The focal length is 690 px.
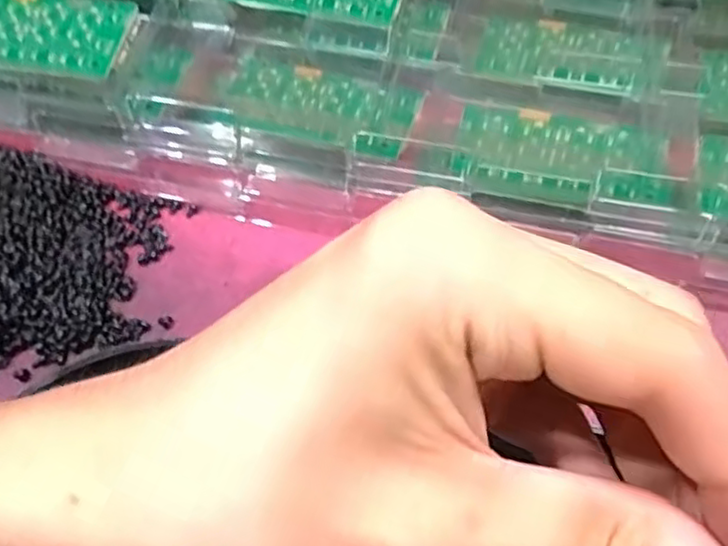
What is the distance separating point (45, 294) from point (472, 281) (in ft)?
0.808

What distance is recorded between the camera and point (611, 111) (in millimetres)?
332

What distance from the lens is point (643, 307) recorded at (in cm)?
10.6

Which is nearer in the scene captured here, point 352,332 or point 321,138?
point 352,332

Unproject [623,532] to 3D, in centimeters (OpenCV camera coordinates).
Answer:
(4.3, 4.3, 11.4)

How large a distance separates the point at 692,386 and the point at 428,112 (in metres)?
0.245

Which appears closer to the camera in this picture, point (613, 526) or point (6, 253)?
point (613, 526)

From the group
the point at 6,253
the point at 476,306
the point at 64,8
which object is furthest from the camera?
the point at 64,8

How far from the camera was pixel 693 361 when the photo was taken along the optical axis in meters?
0.103

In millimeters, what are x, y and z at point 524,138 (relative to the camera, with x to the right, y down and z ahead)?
(75, -62, 322)

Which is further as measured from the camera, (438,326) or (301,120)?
(301,120)

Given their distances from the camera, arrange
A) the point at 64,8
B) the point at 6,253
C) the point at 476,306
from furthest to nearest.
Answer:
the point at 64,8 → the point at 6,253 → the point at 476,306

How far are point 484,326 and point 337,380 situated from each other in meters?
0.024

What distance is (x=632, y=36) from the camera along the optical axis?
363mm

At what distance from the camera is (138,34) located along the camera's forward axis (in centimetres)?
33.5

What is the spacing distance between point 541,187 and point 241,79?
0.157 metres

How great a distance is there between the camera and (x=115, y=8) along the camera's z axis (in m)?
0.337

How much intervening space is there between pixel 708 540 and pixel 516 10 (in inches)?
12.91

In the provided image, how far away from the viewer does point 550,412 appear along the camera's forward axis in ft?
0.490

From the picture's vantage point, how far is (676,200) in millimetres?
301

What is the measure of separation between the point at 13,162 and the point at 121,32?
7.9 centimetres

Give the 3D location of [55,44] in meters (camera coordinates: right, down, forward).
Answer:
(-0.147, -0.109, 0.330)

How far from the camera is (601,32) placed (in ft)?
1.202
